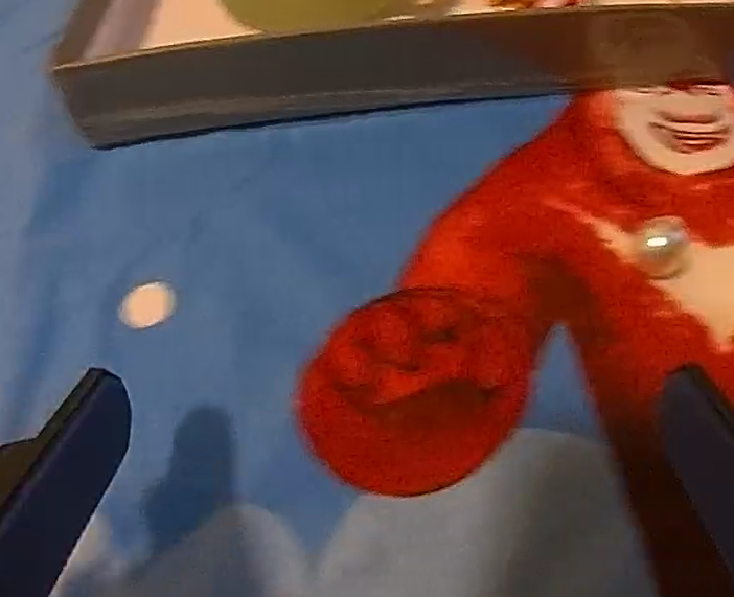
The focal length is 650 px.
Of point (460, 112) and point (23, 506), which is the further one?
point (460, 112)

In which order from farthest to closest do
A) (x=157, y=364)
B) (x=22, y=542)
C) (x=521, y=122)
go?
(x=521, y=122), (x=157, y=364), (x=22, y=542)

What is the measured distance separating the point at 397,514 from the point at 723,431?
0.064m

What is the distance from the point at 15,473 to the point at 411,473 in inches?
2.97

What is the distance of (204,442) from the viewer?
0.135m

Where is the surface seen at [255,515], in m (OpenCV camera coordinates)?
(-0.023, 0.045, 0.125)

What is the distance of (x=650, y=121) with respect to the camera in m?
0.171

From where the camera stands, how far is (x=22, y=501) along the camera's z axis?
0.078m

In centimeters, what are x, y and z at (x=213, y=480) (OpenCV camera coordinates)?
(-3.2, 3.9, 13.0)

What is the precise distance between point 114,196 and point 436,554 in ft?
0.424

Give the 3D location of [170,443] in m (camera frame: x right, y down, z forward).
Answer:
(-0.043, 0.033, 0.135)

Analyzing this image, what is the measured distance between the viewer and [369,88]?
0.175 metres

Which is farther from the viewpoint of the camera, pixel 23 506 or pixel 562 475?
pixel 562 475

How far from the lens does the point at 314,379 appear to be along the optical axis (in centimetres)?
14.1

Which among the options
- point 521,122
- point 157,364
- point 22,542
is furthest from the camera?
point 521,122

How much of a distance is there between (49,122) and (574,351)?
179mm

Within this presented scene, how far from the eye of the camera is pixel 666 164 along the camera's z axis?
0.531 feet

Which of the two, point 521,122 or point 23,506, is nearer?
point 23,506

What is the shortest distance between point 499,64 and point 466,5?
52mm

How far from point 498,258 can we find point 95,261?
105mm

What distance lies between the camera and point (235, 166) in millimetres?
177

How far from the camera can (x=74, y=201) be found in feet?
0.575

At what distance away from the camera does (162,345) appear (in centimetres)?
14.9
